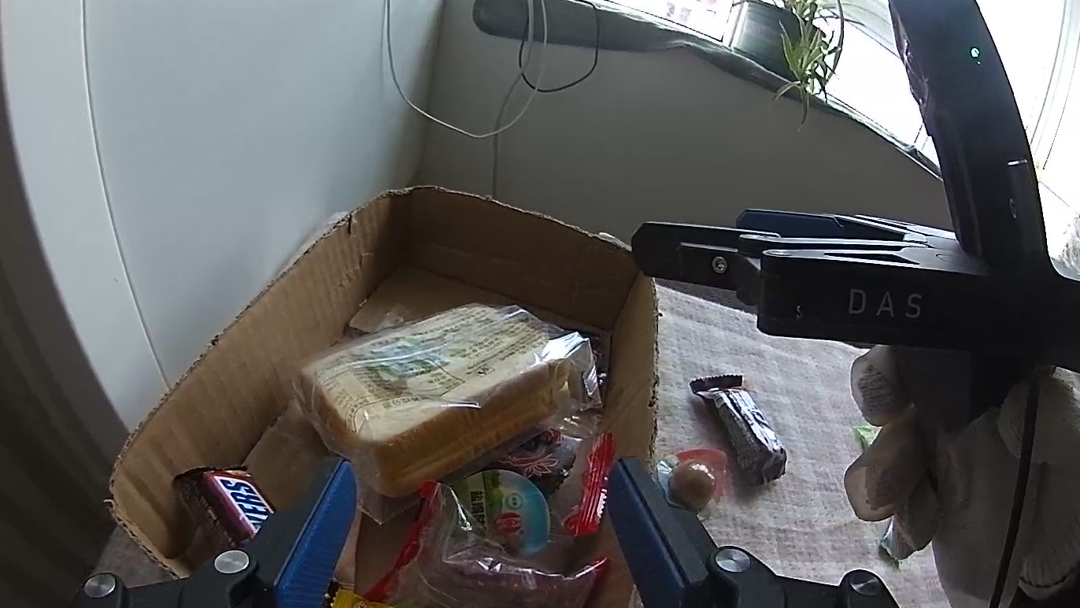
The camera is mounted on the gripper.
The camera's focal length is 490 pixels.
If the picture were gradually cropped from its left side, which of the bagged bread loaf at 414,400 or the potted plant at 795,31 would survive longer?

The potted plant

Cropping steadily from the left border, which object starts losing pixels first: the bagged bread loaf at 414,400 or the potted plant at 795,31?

The bagged bread loaf

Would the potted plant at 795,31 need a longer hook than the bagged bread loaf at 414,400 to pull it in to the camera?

Yes

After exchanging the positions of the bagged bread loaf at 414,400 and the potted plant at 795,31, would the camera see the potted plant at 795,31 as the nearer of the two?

Yes

